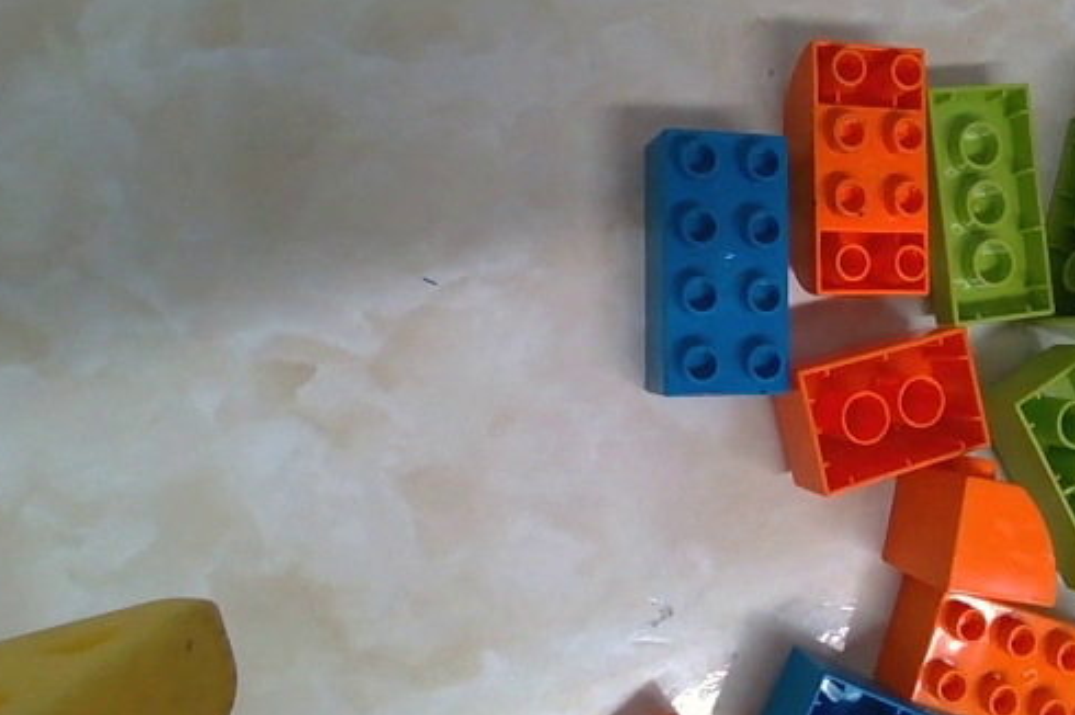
> If every pixel's x were replaced by width minus x, which side would the eight-stud blue brick located at (718, 264) land on, left or right?
A. right B. left
B.
> If this photo were printed across a two-page spread, which page would the orange-red brick located at (861, 165) be on, right or left?
A. right B. left
A.
